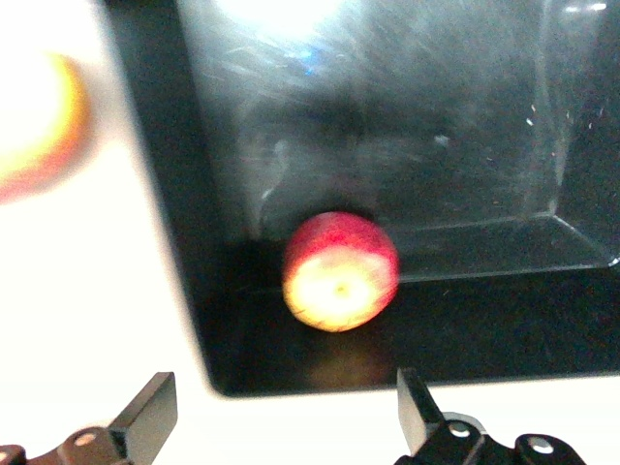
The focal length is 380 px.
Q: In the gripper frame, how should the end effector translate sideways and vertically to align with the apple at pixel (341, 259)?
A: right 27 mm, up 43 mm
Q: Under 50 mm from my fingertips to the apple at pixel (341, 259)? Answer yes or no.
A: no
